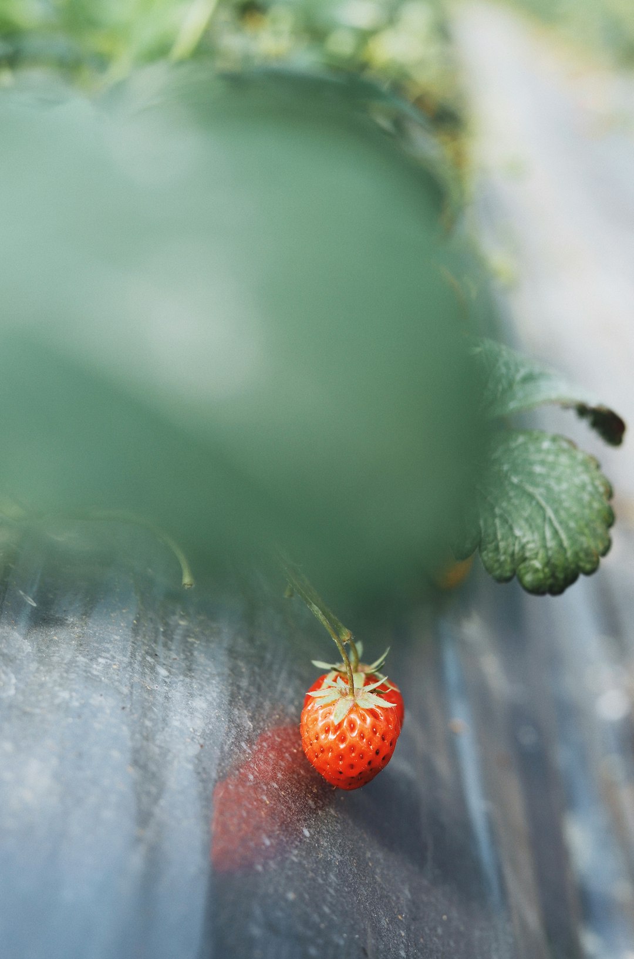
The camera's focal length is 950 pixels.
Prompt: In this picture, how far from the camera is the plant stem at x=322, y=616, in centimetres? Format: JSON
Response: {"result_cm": 26.5}

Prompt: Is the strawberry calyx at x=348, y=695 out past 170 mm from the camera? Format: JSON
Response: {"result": true}

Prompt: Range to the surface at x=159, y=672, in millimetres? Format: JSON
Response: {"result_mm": 253}

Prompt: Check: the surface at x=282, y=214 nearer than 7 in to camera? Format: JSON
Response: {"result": false}

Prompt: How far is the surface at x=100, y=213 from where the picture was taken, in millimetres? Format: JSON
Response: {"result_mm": 226}

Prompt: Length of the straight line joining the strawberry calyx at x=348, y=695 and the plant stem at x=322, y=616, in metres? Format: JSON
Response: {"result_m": 0.023}

